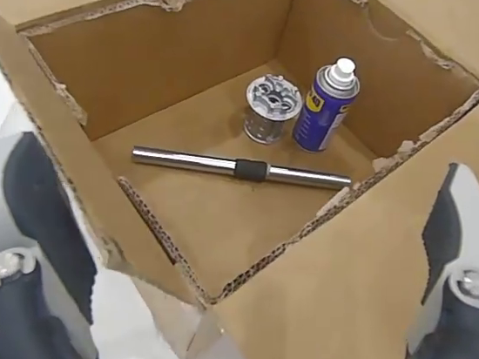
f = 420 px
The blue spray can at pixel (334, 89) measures 4.3 centimetres across.
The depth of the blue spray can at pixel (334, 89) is 39.5 centimetres.
